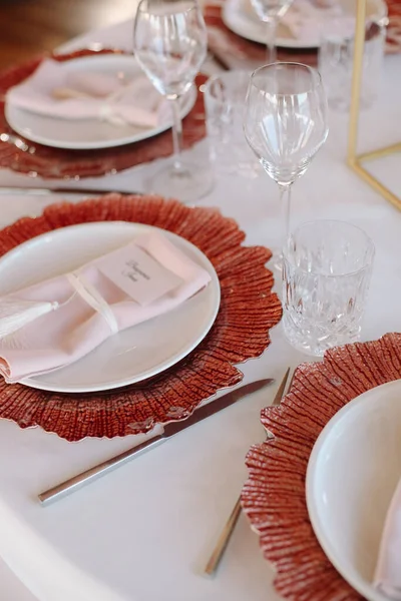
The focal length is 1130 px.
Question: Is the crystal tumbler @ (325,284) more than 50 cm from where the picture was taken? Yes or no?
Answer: Yes.

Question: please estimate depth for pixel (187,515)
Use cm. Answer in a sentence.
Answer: The camera is separated from pixel (187,515) by 90.8 cm.

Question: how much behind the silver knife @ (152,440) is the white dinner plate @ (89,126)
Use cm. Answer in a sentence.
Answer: In this image, the white dinner plate @ (89,126) is behind the silver knife @ (152,440) by roughly 40.0 cm.

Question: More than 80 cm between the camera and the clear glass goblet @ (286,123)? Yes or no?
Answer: Yes.

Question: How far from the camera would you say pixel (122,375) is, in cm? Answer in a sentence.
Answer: Looking through the camera, pixel (122,375) is about 99.4 cm away.

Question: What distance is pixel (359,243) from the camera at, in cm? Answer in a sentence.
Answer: Measured from the camera, pixel (359,243) is 104.8 cm away.

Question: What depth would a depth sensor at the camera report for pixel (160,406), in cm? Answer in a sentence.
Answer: From the viewpoint of this photo, pixel (160,406) is 96.2 cm away.

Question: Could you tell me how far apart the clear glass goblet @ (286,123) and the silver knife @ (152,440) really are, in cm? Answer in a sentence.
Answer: The real-world distance between the clear glass goblet @ (286,123) and the silver knife @ (152,440) is approximately 33.2 cm.

